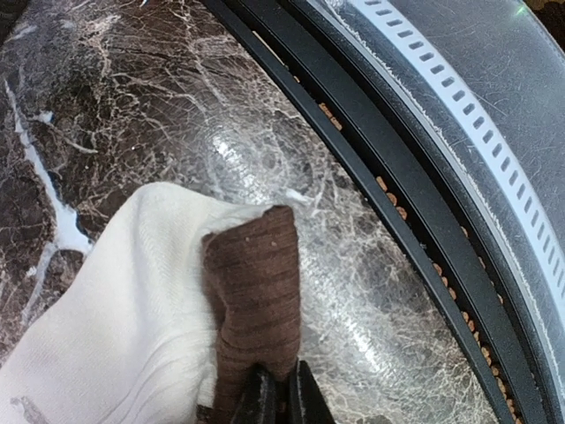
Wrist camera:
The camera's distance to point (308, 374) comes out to eight centimetres.
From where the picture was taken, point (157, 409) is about eight centimetres away.
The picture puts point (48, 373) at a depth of eight centimetres.
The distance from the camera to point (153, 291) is nine centimetres.
